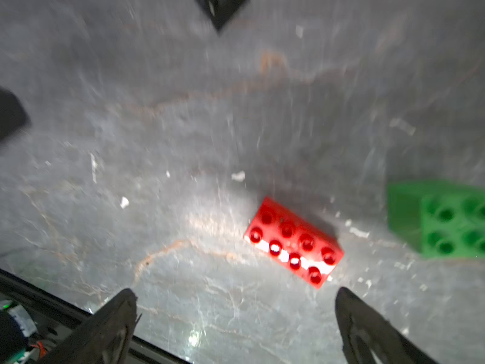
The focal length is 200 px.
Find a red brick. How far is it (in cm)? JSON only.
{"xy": [294, 241], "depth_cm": 14.3}
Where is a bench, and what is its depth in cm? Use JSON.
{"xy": [171, 126], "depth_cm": 17.4}
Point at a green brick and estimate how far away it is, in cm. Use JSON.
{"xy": [452, 217], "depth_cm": 10.6}
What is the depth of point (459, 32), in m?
0.12
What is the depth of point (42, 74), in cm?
19.7
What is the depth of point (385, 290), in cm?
15.3
